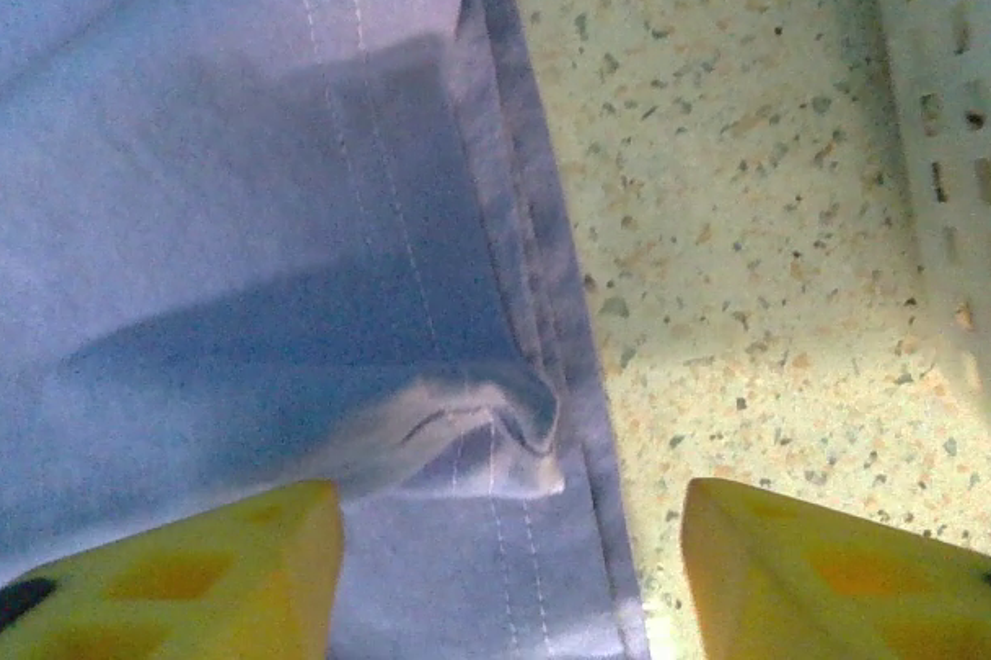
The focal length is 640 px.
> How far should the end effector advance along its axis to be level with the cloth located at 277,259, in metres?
0.041 m
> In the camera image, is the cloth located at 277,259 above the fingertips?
Yes
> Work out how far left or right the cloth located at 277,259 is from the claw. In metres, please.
Left 0.044 m
